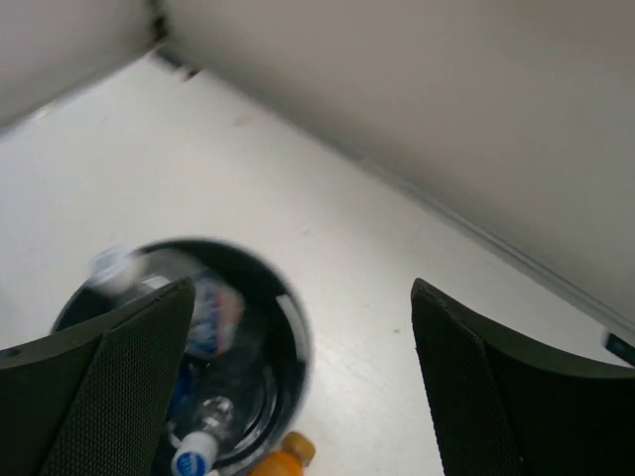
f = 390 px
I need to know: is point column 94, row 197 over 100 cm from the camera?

no

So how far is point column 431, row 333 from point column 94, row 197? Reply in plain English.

It's about 64.5 cm.

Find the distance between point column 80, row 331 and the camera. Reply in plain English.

Looks like 9.2 cm.

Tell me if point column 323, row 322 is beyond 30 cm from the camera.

yes

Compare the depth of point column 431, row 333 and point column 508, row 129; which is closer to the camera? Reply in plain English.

That's point column 431, row 333.

